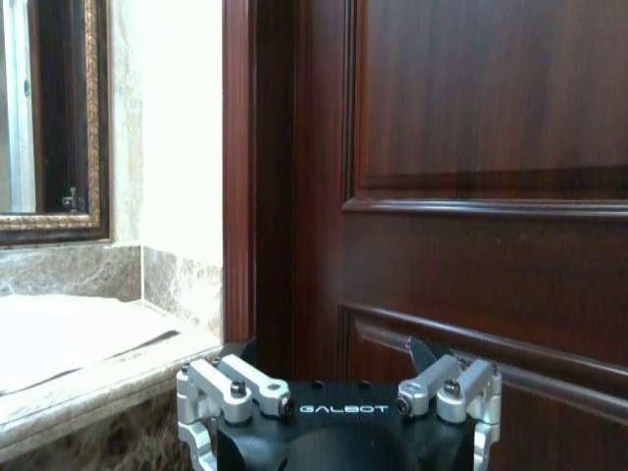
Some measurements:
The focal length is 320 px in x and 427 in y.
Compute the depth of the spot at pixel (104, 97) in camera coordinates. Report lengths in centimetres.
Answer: 75.4 centimetres
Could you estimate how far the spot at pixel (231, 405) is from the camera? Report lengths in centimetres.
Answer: 12.5 centimetres
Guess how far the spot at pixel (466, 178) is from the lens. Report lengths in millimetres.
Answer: 448 millimetres
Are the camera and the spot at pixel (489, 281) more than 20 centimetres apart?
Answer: yes
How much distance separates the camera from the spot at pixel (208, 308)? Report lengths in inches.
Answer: 25.7 inches
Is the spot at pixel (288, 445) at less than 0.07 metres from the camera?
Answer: no
